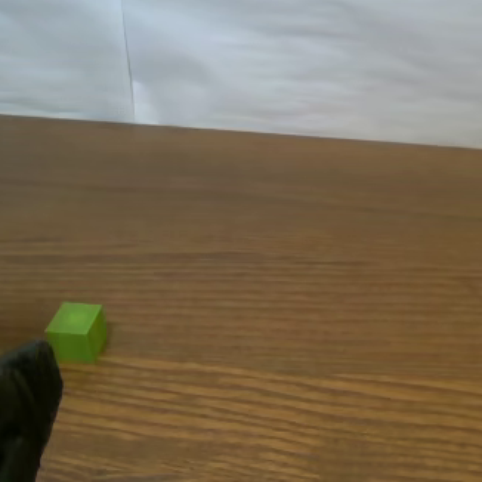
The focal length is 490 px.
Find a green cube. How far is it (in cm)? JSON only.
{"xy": [77, 326], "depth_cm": 30.5}
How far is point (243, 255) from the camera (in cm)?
41.8
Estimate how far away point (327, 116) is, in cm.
62.4
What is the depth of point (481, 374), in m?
0.320
